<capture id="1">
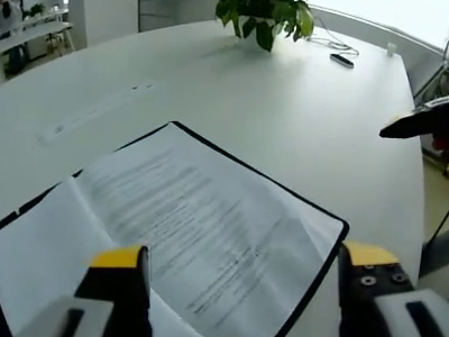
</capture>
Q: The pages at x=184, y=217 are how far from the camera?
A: 0.255 m
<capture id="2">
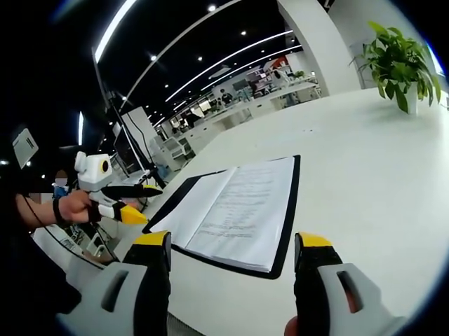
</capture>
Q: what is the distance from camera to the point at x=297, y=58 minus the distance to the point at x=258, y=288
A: 4.654 m
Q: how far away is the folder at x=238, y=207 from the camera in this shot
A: 0.312 m
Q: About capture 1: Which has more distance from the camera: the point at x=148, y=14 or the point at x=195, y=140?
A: the point at x=148, y=14
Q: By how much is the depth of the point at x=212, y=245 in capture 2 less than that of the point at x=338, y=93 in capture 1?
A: 0.291 m
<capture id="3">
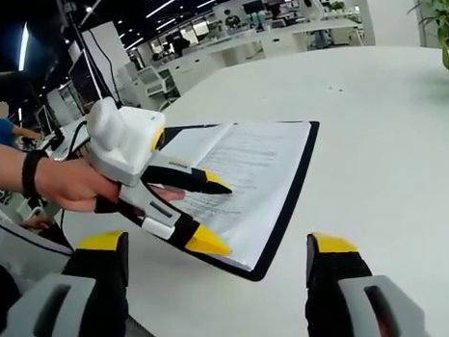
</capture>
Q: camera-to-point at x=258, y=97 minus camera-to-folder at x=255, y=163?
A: 0.242 m
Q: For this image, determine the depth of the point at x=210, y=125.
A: 0.538 m
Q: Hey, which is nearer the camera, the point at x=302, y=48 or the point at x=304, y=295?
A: the point at x=304, y=295
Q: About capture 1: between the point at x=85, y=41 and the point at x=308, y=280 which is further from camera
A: the point at x=85, y=41
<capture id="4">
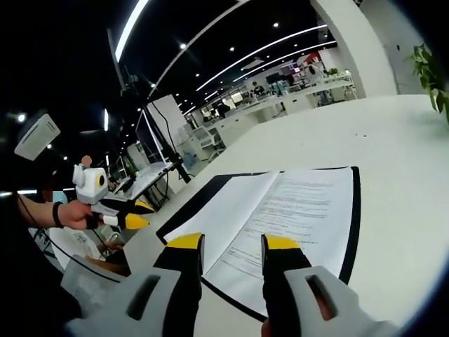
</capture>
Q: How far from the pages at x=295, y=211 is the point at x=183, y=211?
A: 0.348 m
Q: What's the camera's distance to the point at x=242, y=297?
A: 0.142 m
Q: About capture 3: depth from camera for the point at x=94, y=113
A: 0.155 m
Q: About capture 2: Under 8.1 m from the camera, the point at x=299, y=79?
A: yes
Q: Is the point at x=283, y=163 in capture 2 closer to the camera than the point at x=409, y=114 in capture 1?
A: no
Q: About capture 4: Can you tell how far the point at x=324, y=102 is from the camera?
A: 3.295 m
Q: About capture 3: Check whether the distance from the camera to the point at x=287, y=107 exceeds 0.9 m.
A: no
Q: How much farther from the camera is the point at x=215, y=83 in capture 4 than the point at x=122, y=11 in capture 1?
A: 3.026 m
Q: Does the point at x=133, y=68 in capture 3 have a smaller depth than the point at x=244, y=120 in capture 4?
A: no
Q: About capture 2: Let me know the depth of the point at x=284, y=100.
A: 3.933 m
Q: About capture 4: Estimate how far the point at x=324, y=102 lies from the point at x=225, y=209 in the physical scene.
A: 4.521 m
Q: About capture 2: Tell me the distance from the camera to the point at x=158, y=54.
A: 2.081 m
